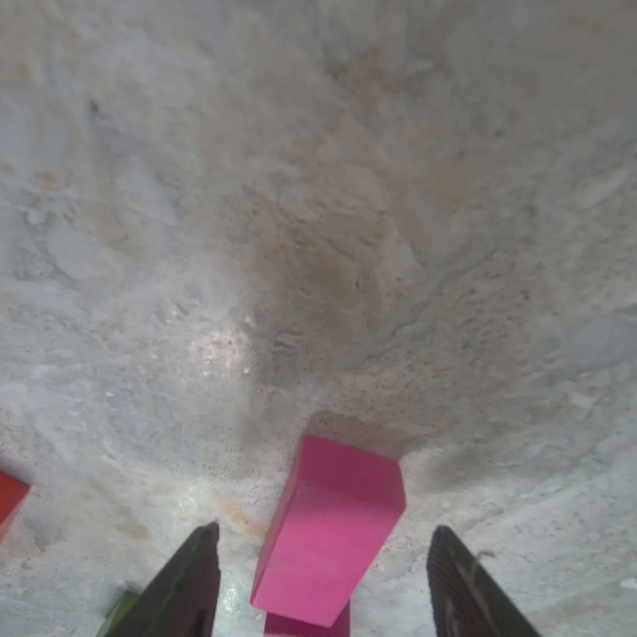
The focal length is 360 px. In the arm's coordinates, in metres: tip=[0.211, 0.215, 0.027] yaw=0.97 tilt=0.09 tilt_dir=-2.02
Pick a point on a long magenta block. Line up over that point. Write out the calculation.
Long magenta block: pixel (327, 528)
Where the gripper would land: (325, 531)
Offset right in the picture ≈ 0.001 m
Offset up in the picture ≈ 0.001 m
Picture right, in the arm's axes = (cos(yaw), sin(yaw)) = (cos(0.97), sin(0.97)) = (0.565, 0.825)
Picture up, in the arm's axes = (-sin(yaw), cos(yaw)) = (-0.825, 0.565)
Move = offset right × picture right + offset up × picture up = 0.001 × (0.565, 0.825) + 0.001 × (-0.825, 0.565) = (0.000, 0.001) m
Target = tip + move = (0.211, 0.215) + (0.000, 0.001) = (0.211, 0.216) m
Distance to move = √(0.000² + 0.001²) = 0.001 m
Already lined up (within 0.02 m)? 0.001 < 0.02, so yes
